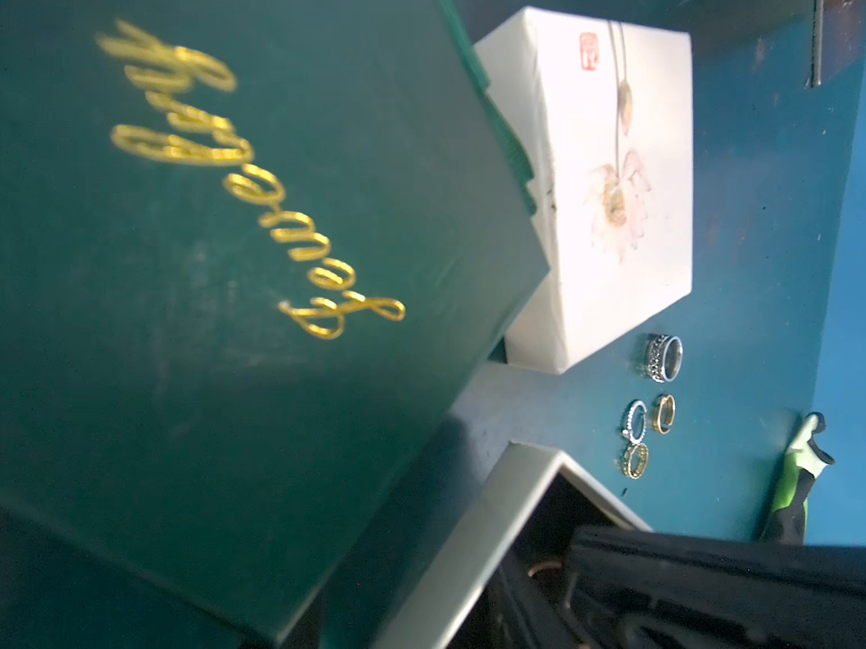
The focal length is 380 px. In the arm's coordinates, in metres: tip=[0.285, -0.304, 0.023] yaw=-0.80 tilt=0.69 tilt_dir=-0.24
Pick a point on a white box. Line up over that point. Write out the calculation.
White box: at (564, 64)
Going straight down, the gripper lands at: (409, 544)
Error right in the image ≈ 0.036 m
Error up in the image ≈ 0.110 m
Image right, in the arm's axes = (cos(yaw), sin(yaw)) = (cos(-0.80), sin(-0.80)) = (0.697, -0.717)
Image up, in the arm's axes = (-sin(yaw), cos(yaw)) = (0.717, 0.697)
Move = error right × image right + error up × image up = 0.036 × (0.697, -0.717) + 0.110 × (0.717, 0.697) = (0.104, 0.051) m
New position = tip + move = (0.285, -0.304) + (0.104, 0.051) = (0.389, -0.253) m
Length of the move = √(0.104² + 0.051²) = 0.116 m
Lined up already (within 0.02 m)? 0.116 ≥ 0.02, so no
